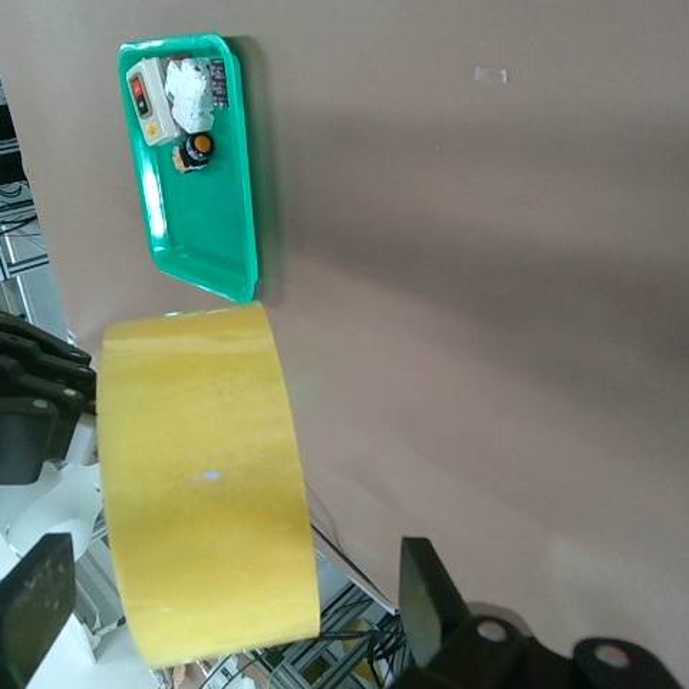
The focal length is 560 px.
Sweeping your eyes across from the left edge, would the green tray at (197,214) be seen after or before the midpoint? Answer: Before.
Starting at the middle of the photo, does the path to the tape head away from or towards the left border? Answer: Towards.
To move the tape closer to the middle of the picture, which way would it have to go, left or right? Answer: Right.
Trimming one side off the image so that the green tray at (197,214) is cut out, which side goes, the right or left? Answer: Left.
